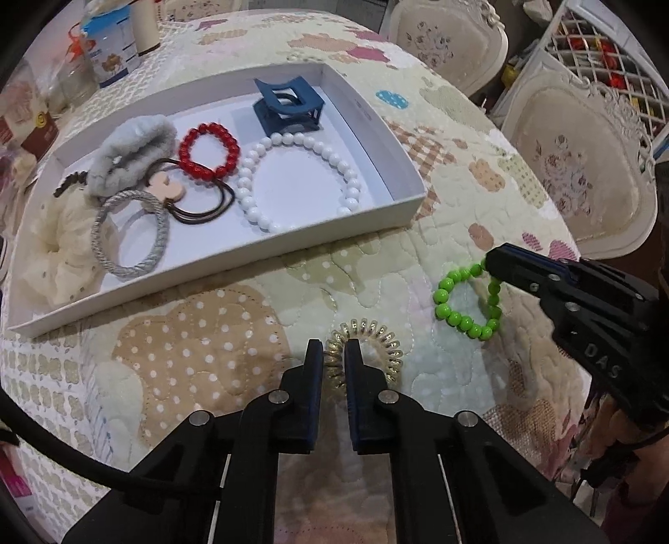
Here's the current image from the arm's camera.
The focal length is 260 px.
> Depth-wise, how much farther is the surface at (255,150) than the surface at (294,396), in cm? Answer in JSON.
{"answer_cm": 8.5}
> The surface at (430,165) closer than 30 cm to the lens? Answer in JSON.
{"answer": true}
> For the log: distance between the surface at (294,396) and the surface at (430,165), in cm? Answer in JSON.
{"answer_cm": 21.4}
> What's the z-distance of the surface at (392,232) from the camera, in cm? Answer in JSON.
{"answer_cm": 16.9}
